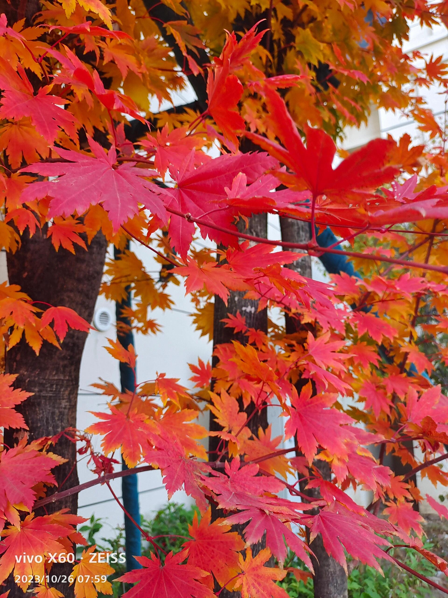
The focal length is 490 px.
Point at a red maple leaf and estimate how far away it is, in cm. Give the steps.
Location: (323, 156)
Endpoints: (246, 133), (380, 185)
Apparent size = sqrt((380 - 246)^2 + (185 - 133)^2) = 144 px
Real size: about 8.4 cm
Depth = focal length * real size / apparent size = 490 * 8.4 / 144 = 28.6 cm
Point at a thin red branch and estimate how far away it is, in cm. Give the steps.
Location: (90, 484)
Endpoints: (34, 503), (151, 465)
Apparent size = sqrt((151 - 34)^2 + (503 - 465)^2) = 123 px
Real size: about 11.7 cm
Depth = focal length * real size / apparent size = 490 * 11.7 / 123 = 46.6 cm
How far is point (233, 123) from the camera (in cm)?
43.1
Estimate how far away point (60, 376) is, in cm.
61.5
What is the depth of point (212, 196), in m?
0.376
